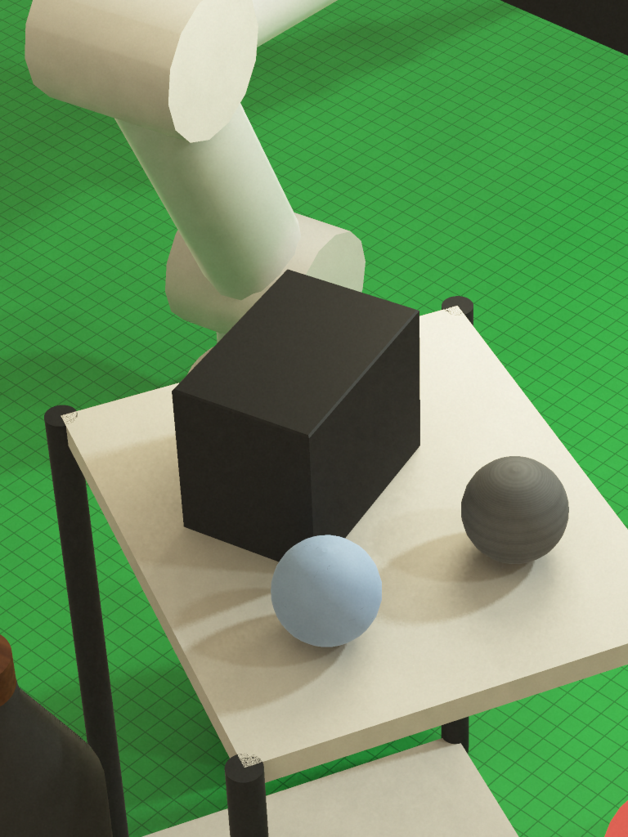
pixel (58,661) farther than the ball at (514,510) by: 0.41 metres.
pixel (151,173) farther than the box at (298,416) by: 0.36 metres.
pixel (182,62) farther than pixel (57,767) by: 0.24 metres.
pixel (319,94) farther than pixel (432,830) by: 0.55 metres.
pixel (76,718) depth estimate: 1.34 metres.
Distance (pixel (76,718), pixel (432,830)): 0.21 metres.
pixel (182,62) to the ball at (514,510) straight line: 0.35 metres.
